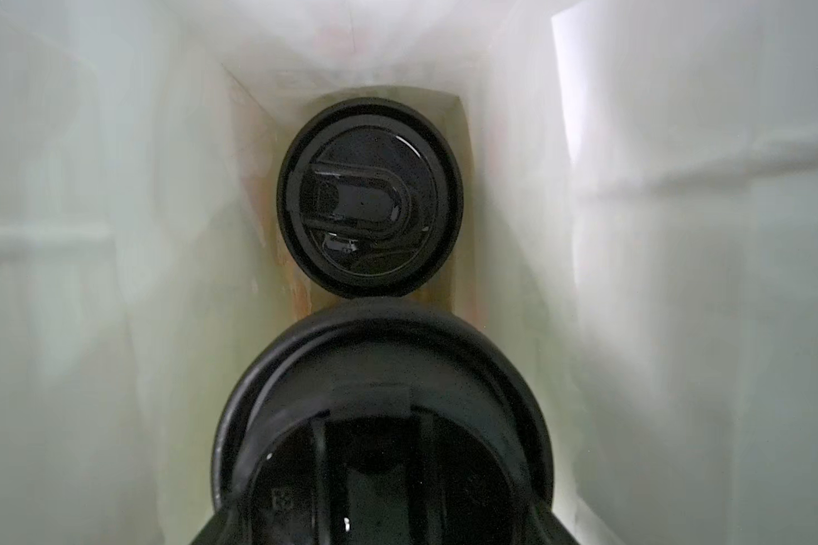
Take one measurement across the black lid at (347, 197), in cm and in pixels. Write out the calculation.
Physical span ~ 8.0 cm
Edges: (277, 201), (461, 192)
Span in pixels = sqrt((461 - 277)**2 + (201 - 192)**2) = 184 px
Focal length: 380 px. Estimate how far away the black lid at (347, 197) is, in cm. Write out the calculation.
Distance = focal length * physical span / span in pixels = 380 * 8.0 / 184 = 16.5 cm
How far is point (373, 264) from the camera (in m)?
0.166
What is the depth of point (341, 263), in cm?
16.6
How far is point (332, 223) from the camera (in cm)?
16.2
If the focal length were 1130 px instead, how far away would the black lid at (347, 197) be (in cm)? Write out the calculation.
Distance = focal length * physical span / span in pixels = 1130 * 8.0 / 184 = 49.1 cm
